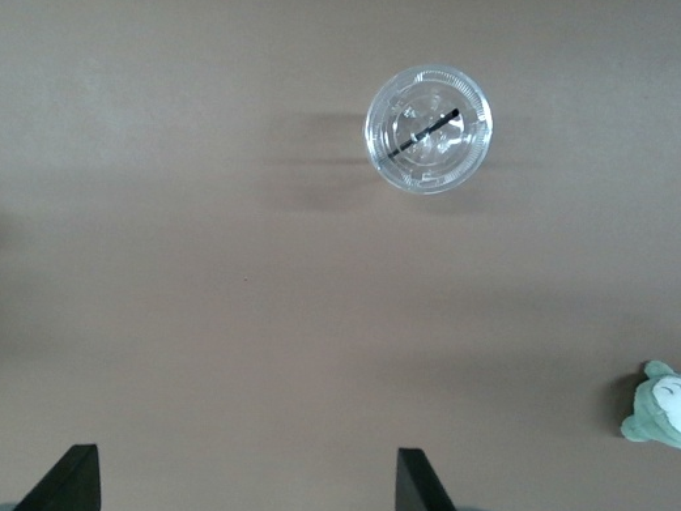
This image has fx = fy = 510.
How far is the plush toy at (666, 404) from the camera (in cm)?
53.8
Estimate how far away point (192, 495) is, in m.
0.63
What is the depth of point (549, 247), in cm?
54.6
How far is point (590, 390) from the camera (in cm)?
57.4
